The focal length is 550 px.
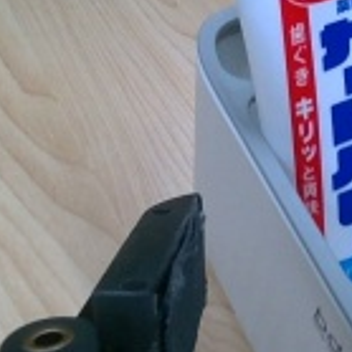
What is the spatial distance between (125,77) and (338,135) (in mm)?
202

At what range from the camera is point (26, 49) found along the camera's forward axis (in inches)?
13.42

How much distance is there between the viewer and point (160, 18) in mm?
365

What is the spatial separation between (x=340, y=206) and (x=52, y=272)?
0.149 m

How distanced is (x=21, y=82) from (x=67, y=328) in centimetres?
27.5

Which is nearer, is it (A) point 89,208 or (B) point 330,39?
(B) point 330,39

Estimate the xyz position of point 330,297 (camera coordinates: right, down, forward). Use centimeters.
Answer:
(3.9, 3.1, 13.5)

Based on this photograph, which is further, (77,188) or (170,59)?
(170,59)

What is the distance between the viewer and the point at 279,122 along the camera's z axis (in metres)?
0.152

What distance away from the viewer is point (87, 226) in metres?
0.273

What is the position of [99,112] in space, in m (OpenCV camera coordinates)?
(-0.040, -0.034, 0.316)

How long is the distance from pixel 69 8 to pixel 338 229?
262mm

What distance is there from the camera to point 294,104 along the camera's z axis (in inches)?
5.76

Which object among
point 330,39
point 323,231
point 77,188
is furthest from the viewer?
point 77,188

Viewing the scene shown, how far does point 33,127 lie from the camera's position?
1.009 ft

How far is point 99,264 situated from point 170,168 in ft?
0.211

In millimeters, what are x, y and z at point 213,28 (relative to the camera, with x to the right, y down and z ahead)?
(13, -49, 187)

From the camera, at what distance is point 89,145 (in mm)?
302

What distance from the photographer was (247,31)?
0.482ft

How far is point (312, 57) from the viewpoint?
14.1cm

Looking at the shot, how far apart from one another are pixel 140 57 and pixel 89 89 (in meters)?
0.040

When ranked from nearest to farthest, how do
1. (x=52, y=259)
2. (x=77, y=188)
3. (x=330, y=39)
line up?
(x=330, y=39)
(x=52, y=259)
(x=77, y=188)

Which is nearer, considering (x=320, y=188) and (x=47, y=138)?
(x=320, y=188)
